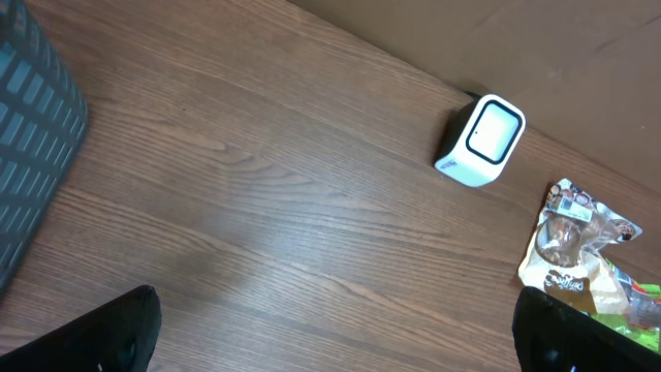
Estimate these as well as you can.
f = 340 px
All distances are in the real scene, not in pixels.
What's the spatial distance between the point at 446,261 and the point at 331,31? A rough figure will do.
The 3D distance between the point at 446,261 and the point at 331,31 comes to 415 mm.

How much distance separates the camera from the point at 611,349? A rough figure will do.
The point at 611,349 appears at a camera distance of 62 mm.

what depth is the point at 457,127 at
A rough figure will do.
Relative to the camera, the point at 457,127 sits at a depth of 534 mm.

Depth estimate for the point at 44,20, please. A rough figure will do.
The camera sees the point at 44,20 at a depth of 422 mm.

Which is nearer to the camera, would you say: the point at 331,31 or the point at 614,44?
Out of the point at 331,31 and the point at 614,44, closest to the camera is the point at 614,44.

